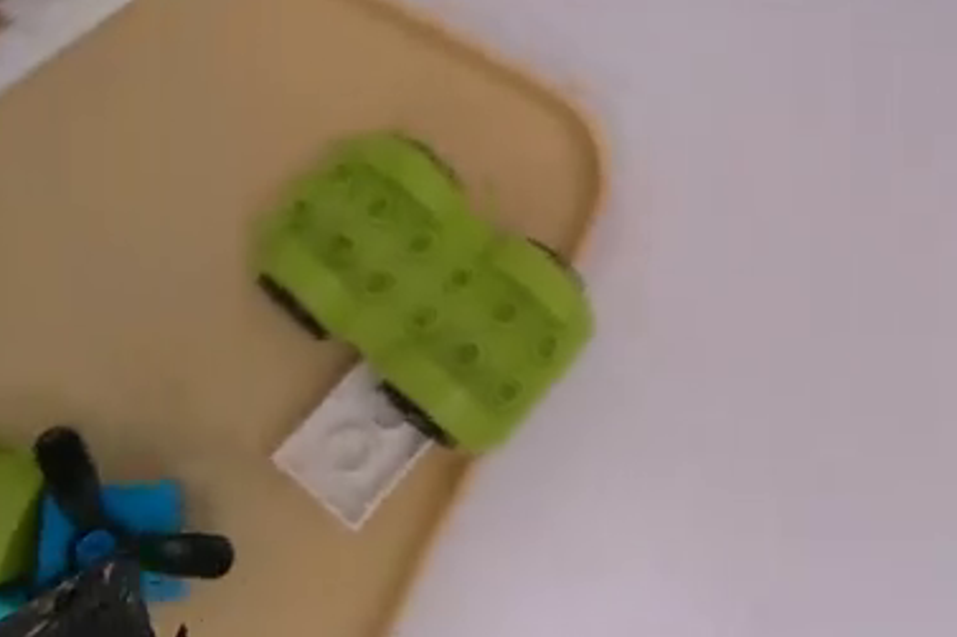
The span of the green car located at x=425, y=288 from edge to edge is 52mm.
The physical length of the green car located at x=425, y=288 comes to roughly 98mm.
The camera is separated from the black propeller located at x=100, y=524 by 259mm.
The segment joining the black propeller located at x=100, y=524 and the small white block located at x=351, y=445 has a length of 68mm.
